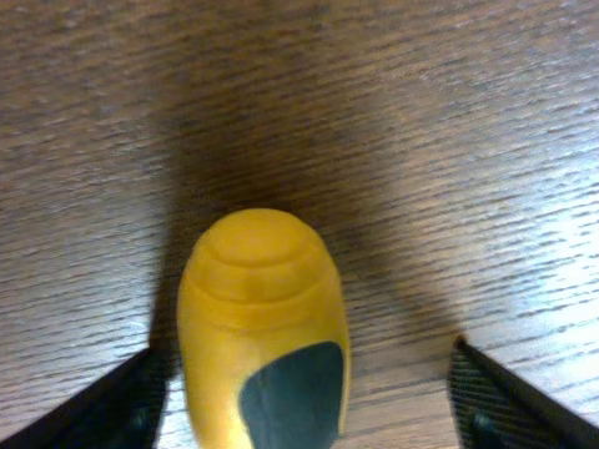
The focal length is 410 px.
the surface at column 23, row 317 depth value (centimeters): 9.4
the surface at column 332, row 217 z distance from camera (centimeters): 8.1
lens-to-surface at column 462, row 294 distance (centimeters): 8.7
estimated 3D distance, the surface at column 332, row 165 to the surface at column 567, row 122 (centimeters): 4.3
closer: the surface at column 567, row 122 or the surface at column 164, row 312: surface at column 567, row 122
